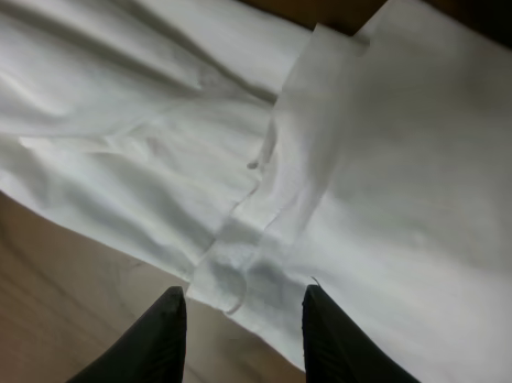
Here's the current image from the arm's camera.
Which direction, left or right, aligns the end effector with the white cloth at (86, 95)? Left
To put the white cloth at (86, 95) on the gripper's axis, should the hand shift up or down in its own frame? Up
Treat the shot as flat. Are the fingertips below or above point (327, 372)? Above
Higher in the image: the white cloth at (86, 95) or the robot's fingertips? The white cloth at (86, 95)
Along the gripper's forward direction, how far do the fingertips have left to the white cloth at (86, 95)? About 4.8 inches
